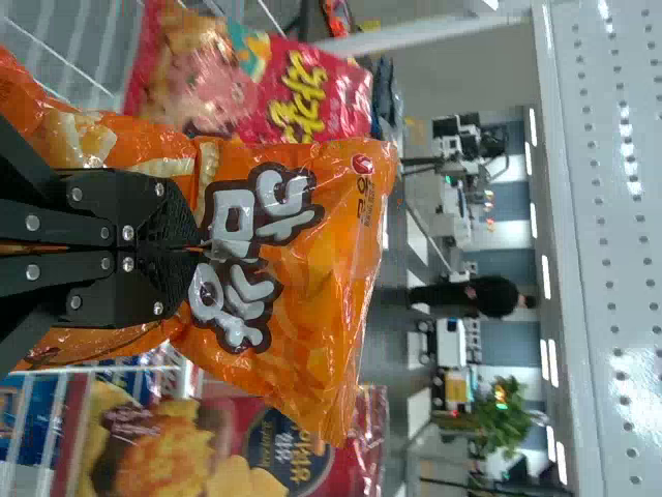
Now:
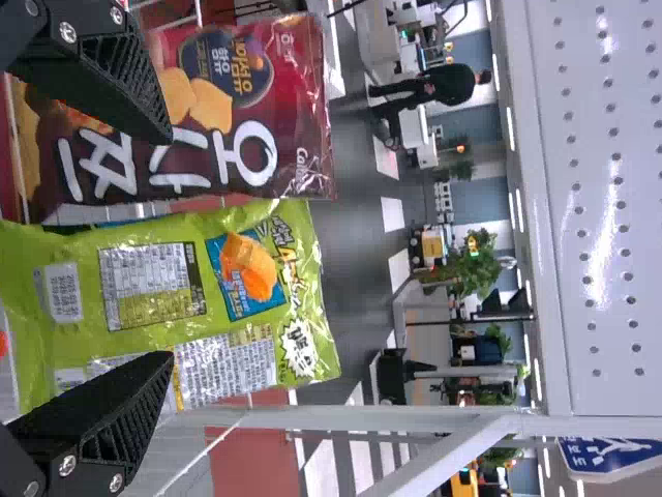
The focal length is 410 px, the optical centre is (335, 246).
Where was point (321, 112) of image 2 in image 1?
[374, 492]
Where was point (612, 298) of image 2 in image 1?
out of view
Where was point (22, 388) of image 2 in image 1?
out of view
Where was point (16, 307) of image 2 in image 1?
out of view
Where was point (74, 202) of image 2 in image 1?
out of view
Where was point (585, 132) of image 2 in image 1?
out of view
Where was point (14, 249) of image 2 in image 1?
out of view
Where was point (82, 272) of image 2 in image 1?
out of view
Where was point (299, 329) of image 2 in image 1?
out of view
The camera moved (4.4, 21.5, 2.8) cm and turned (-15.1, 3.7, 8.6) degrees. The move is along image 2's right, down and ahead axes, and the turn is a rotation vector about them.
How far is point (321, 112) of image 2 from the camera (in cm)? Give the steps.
In image 1: (374, 492)
Lens distortion: small
With the camera's turn undone = (374, 492) rotated by (15.1, -3.7, -8.6) degrees = (369, 356)
Shift in y = 356 - 112 = 244 px
Pixels from centre = 356 - 246 = 110 px
Depth = (focal length · move down - pixels from centre · move ahead) / shift = (410 · 21.5 - 110 · 2.8) / 244 = (8815 - 308) / 244 = 8507 / 244 = 34.9 cm
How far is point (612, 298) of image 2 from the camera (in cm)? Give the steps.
In image 1: out of view, so can't triangulate
Depth by eye ≈ 26.9 cm
